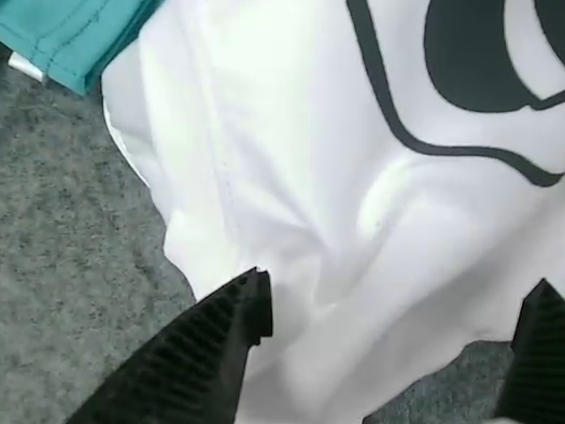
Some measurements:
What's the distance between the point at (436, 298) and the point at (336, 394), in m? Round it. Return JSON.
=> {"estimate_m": 0.03}
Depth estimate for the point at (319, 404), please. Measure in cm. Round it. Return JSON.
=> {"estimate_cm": 12}
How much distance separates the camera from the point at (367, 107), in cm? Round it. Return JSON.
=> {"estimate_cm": 11}
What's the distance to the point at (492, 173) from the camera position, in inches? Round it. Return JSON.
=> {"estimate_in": 4}
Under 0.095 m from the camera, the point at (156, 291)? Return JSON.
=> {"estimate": false}
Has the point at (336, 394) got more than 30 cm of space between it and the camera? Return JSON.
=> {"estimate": false}
